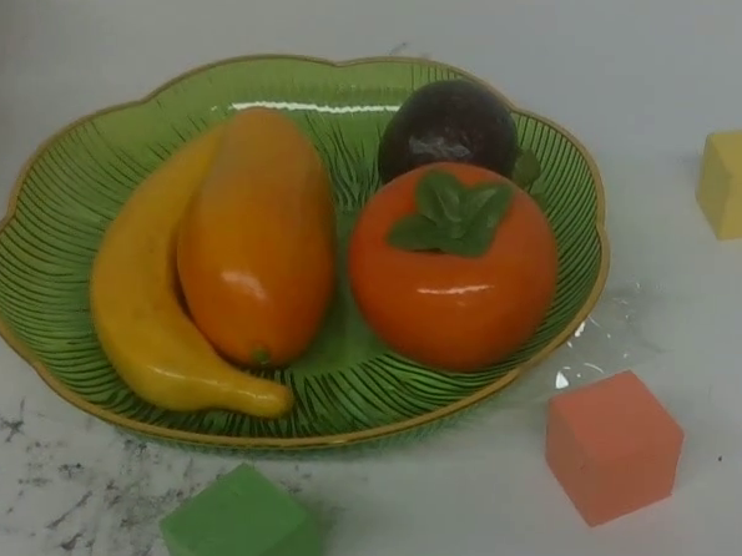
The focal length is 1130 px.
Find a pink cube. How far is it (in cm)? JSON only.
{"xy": [616, 436], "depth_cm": 39.6}
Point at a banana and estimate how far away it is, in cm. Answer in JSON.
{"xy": [167, 362], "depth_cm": 42.4}
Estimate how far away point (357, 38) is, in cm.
66.2
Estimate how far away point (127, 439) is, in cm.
44.0
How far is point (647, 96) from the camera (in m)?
0.622
